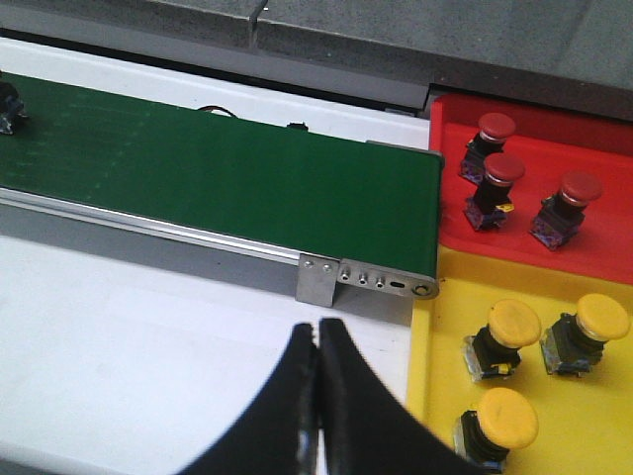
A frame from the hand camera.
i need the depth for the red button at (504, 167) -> 461 mm.
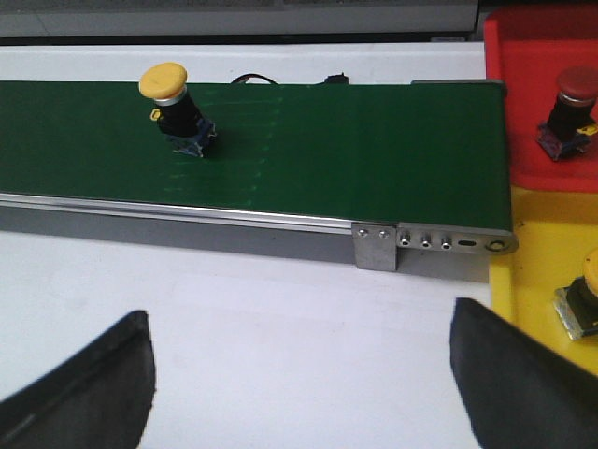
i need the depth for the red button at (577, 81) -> 368 mm.
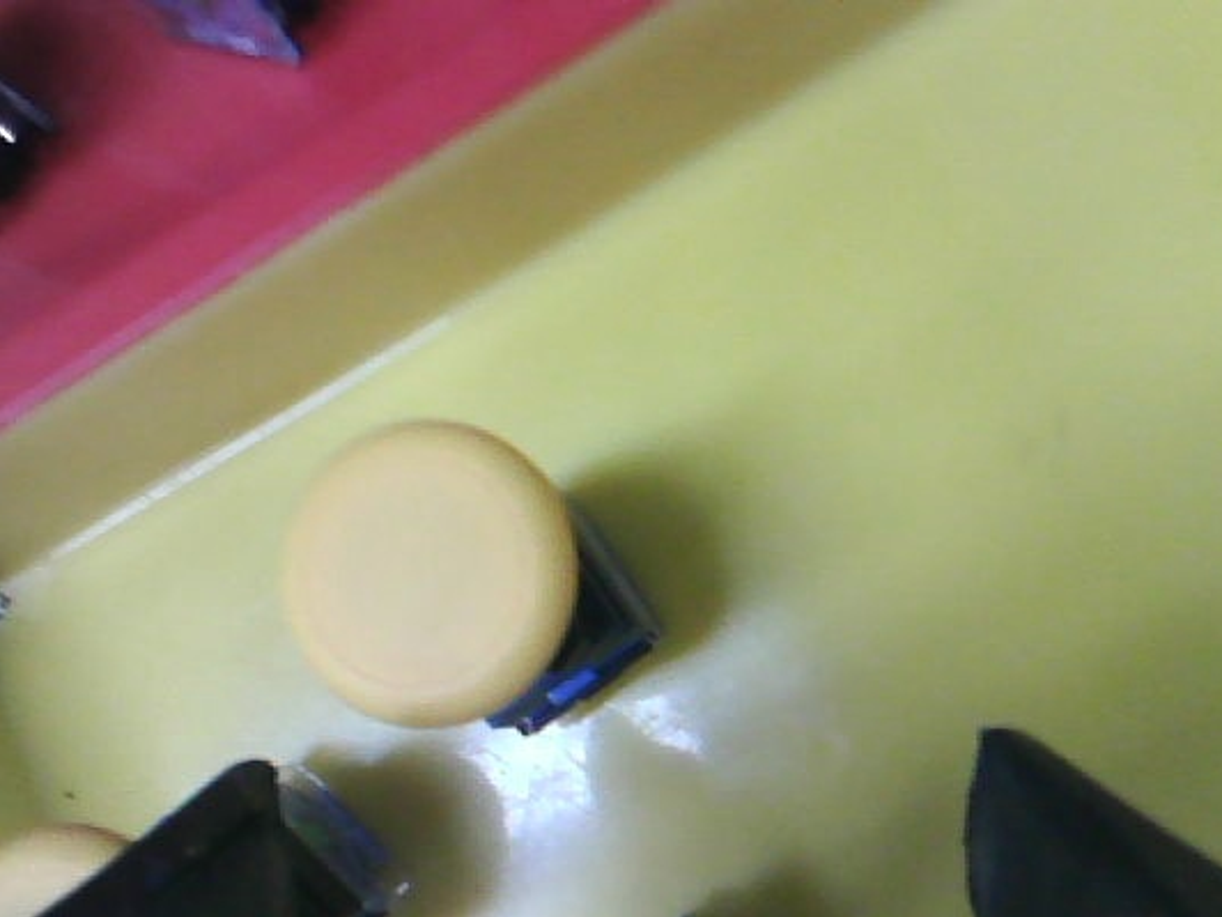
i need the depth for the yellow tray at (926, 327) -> 211 mm.
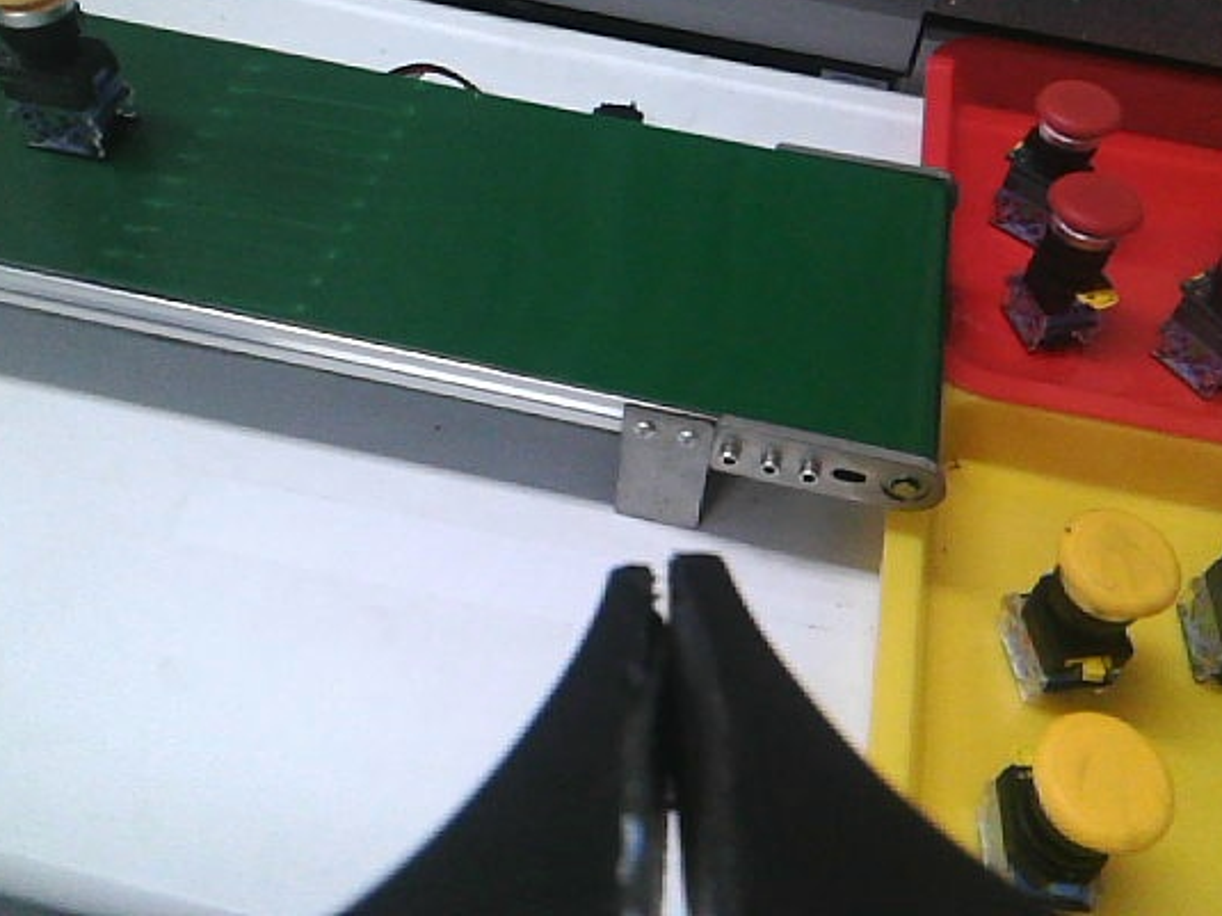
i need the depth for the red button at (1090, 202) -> 463 mm.
